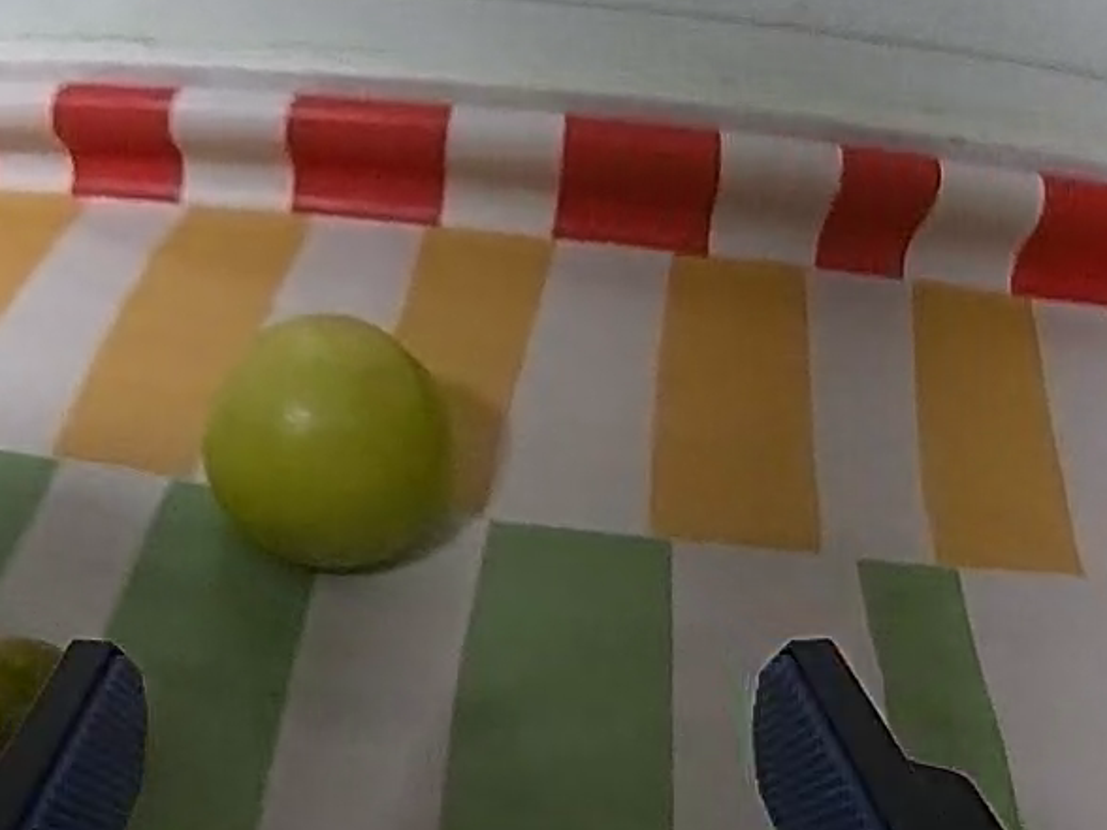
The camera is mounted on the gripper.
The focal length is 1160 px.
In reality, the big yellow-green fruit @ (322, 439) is 0.048 m wide.
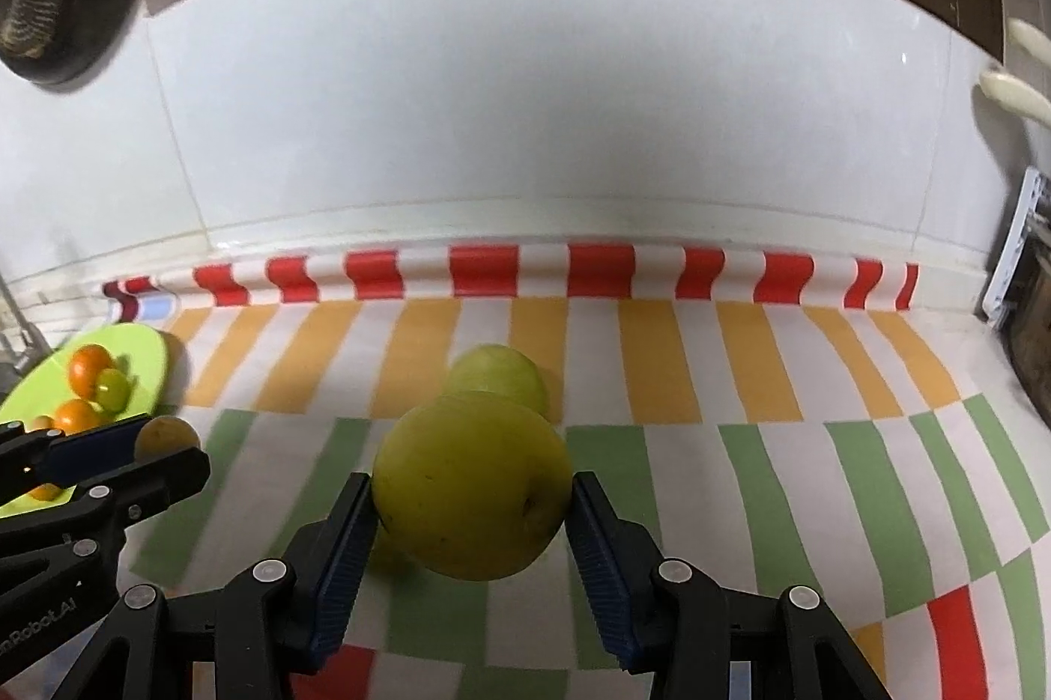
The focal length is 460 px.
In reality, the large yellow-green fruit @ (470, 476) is 0.047 m wide.
